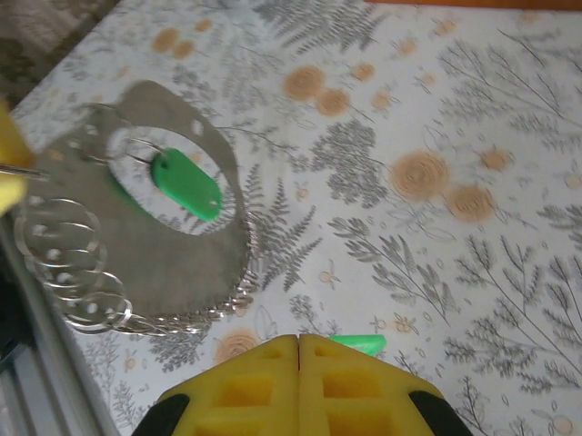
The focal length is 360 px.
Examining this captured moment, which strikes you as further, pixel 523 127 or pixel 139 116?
pixel 523 127

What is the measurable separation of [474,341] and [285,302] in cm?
13.0

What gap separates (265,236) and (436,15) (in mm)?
249

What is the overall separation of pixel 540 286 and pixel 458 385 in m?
0.080

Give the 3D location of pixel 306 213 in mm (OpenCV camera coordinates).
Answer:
(11, -4, 290)

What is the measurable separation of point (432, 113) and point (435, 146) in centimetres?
3.1

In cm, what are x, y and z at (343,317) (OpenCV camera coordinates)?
(3.5, 7.1, 25.2)

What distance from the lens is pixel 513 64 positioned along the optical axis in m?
0.275

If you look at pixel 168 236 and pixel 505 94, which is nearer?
pixel 168 236

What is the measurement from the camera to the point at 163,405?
0.061 metres

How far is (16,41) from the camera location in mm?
522

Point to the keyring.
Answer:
[195, 263]

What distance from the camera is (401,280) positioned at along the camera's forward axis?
0.812ft

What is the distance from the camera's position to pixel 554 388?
0.199 meters

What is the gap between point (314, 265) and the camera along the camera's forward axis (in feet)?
0.894

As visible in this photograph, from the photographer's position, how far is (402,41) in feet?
1.043

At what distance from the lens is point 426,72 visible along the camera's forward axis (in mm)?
299

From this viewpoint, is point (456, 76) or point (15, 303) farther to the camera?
point (15, 303)
